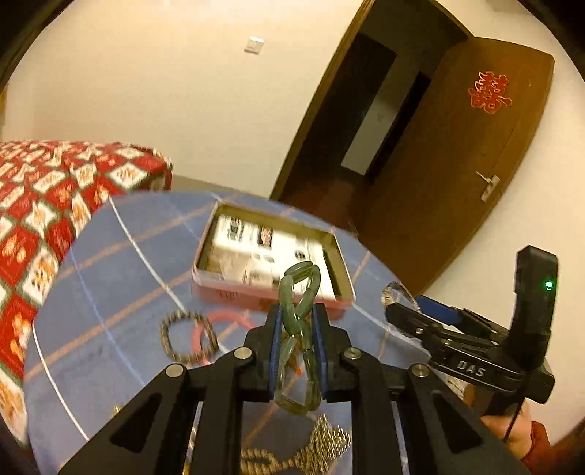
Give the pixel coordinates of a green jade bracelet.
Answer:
(301, 278)

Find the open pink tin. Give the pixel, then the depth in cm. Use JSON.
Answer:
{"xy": [227, 289], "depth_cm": 22.7}

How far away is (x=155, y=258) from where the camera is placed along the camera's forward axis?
248 mm

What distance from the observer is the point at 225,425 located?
4.3 cm

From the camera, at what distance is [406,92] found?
2.27m

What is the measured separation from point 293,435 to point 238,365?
0.17m

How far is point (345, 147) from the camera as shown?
2856mm

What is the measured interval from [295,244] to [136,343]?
280 mm

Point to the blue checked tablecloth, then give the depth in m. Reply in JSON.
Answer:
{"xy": [110, 274], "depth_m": 0.197}

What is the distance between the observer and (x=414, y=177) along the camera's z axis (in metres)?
1.30

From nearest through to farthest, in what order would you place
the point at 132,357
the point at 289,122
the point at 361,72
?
the point at 132,357
the point at 289,122
the point at 361,72

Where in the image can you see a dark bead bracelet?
(183, 340)

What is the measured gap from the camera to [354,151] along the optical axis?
290.9 cm

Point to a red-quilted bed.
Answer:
[37, 205]

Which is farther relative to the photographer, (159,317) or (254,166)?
(254,166)

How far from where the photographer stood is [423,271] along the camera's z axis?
114.8cm

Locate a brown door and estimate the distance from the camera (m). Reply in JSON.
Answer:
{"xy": [457, 164], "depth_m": 0.958}

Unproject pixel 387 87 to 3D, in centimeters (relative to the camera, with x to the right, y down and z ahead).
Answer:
(125.3, -221.1, 224.3)

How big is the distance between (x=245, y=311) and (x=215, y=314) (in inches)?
1.41

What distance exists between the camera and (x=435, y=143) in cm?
112.4

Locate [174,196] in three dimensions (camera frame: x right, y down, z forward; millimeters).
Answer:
(-211, -98, 346)

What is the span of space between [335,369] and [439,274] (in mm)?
1272

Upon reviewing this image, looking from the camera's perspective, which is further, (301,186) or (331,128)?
(331,128)
